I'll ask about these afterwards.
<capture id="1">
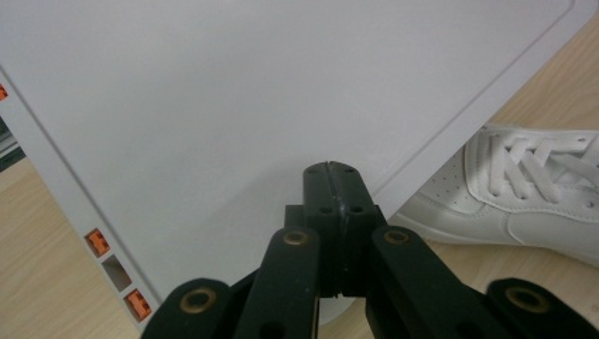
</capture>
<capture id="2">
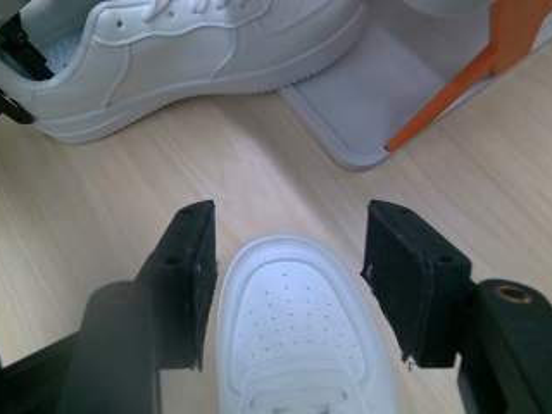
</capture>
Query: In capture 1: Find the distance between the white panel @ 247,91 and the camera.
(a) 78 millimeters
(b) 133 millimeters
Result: (b)
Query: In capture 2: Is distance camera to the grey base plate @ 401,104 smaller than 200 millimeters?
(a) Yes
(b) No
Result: (b)
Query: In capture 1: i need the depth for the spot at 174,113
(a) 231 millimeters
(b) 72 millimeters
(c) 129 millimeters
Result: (c)
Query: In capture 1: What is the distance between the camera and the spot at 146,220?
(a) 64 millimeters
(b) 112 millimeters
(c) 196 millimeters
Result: (b)
